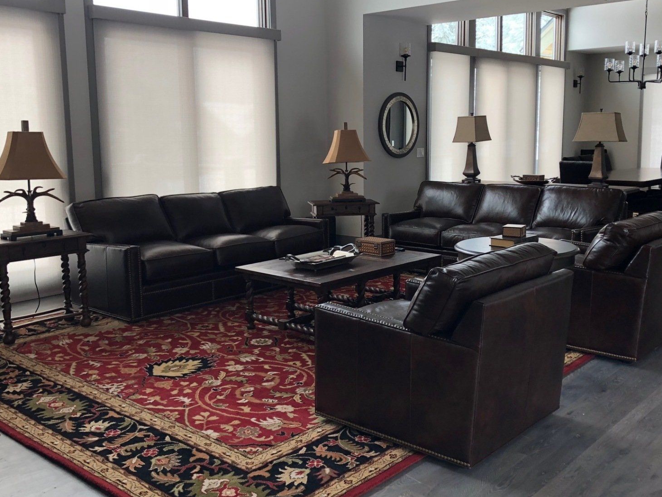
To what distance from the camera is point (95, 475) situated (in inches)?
106

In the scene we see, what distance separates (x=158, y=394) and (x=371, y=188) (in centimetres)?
425

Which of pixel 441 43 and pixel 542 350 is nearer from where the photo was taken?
pixel 542 350

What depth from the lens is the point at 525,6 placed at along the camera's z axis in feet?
21.5

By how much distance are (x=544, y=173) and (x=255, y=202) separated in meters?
5.97

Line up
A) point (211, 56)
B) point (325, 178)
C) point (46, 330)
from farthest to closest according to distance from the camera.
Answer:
point (325, 178) > point (211, 56) > point (46, 330)

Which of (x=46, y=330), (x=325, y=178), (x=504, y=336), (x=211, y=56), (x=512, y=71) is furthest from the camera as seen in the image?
(x=512, y=71)

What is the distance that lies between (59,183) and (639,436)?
4.56 m

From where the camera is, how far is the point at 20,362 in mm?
4044

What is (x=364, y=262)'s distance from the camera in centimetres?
457

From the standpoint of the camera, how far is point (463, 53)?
8.43 meters

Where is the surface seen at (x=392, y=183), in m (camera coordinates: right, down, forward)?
(0.70, -0.74, 7.60)

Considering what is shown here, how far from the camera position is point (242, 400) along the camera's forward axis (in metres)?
3.43

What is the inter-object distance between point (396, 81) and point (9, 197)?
13.9 ft

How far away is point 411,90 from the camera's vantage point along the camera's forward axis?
25.2ft

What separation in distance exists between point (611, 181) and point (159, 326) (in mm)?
5250

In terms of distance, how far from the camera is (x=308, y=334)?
14.1 ft

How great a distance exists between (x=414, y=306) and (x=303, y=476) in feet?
2.57

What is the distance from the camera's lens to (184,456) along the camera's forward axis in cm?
285

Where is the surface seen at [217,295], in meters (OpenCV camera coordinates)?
(-0.88, 0.36, 5.31)

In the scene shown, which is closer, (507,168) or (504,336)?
(504,336)

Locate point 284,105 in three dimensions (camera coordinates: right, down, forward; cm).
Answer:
(-49, -150, 707)
